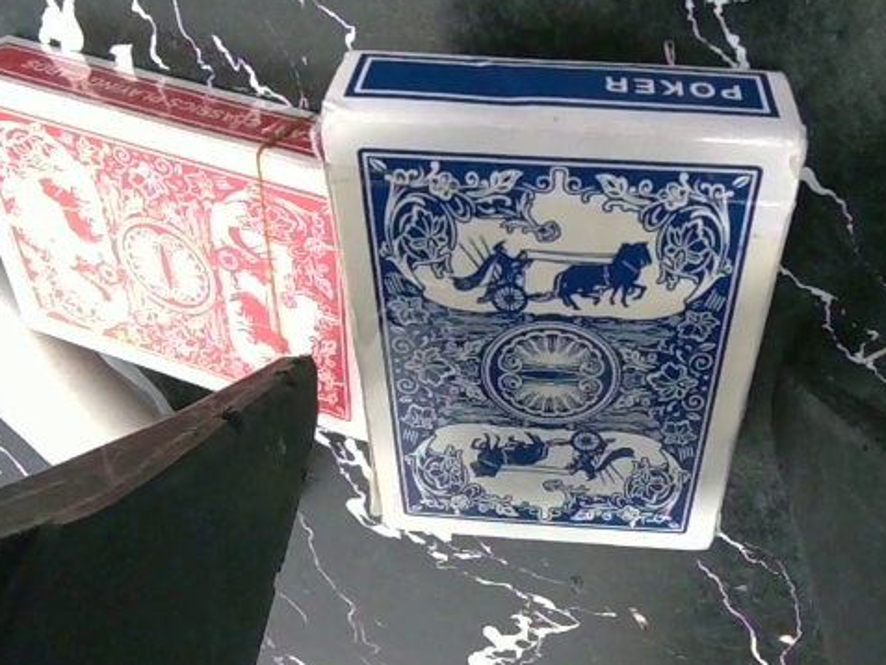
Q: Give the distance from the end effector fingertips to the blue card deck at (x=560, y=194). Report lengths in cm.
A: 4.9
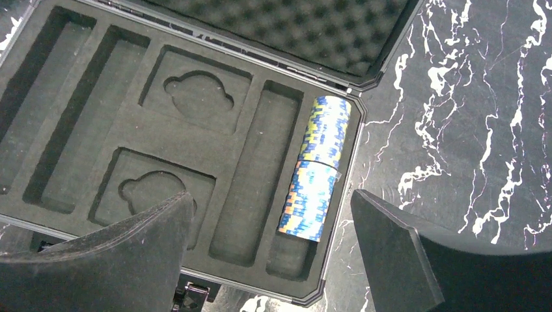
Q: Give the distance from the end effector fingertips to the case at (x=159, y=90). Report lengths in cm.
A: 18.3
